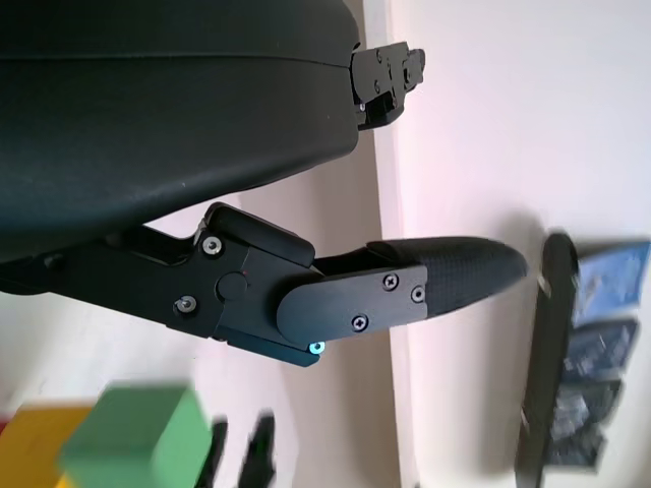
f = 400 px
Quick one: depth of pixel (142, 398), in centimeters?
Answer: I'd say 17.6 cm.
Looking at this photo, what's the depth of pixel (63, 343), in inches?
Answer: Roughly 11.5 in from the viewpoint.
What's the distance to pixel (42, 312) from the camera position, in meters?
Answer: Depth: 0.276 m.
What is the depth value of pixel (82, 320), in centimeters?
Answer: About 31.1 cm from the camera.
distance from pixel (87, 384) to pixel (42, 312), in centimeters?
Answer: I get 7.5 cm.
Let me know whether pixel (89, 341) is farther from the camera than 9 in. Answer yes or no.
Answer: yes
